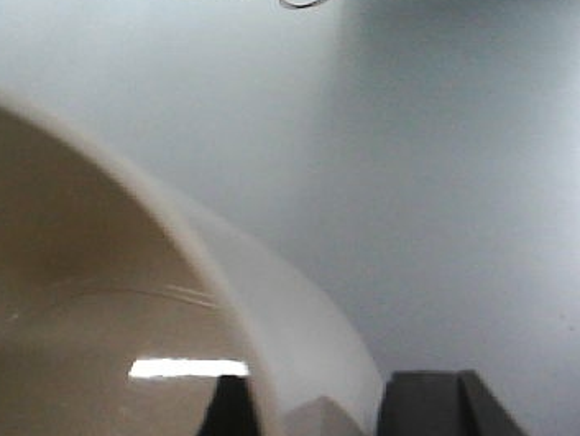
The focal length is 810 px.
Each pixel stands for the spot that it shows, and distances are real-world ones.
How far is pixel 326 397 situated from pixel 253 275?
18 millimetres

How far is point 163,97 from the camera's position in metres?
2.117

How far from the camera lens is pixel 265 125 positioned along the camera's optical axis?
1.981 m

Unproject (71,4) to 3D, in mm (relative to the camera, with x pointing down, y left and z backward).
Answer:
(-667, 677, -2584)

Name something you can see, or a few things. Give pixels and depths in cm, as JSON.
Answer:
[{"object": "white bin", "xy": [20, 389], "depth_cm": 17.4}]

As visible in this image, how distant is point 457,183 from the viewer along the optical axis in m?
1.748

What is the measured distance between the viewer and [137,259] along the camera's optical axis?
16.5 cm

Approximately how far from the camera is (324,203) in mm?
1738

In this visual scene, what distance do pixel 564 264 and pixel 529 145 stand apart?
15.61 inches

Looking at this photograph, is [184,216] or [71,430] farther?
[71,430]

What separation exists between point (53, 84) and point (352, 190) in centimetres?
93.1

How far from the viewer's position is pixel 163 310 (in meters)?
0.171

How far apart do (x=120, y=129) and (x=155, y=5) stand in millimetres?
679

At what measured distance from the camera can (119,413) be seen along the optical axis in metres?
0.172

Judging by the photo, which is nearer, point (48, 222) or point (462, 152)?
point (48, 222)

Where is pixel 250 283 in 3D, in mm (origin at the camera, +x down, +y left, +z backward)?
(8, 5, -103)

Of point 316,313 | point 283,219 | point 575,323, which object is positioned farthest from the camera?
point 283,219

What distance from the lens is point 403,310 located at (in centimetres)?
148.0
